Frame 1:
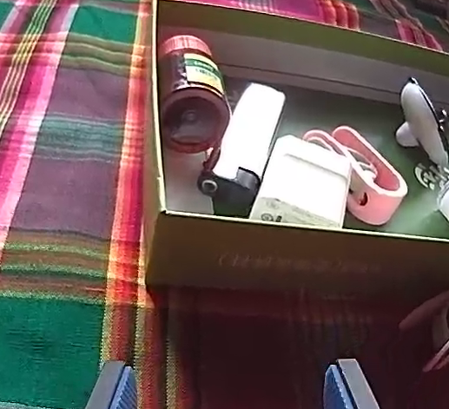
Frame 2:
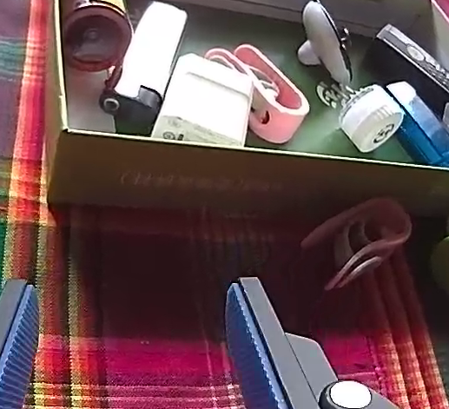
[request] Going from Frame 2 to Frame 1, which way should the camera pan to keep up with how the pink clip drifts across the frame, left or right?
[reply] Right.
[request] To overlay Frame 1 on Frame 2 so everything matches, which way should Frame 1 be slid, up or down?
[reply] Up.
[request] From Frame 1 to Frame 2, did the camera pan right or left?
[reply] Right.
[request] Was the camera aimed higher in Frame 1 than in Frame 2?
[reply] Yes.
